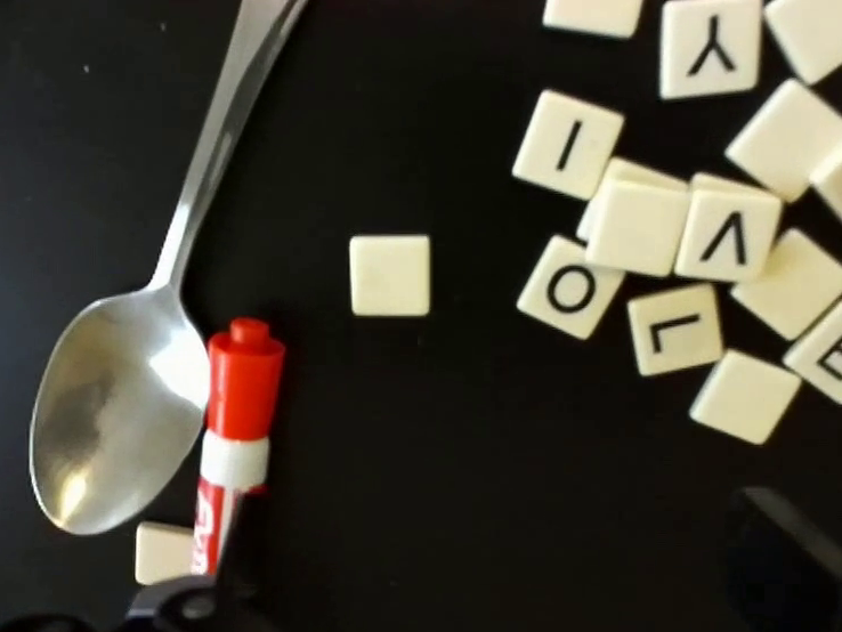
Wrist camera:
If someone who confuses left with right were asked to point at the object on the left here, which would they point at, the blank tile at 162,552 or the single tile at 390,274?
The single tile
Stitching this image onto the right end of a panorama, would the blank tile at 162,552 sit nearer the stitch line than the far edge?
Yes
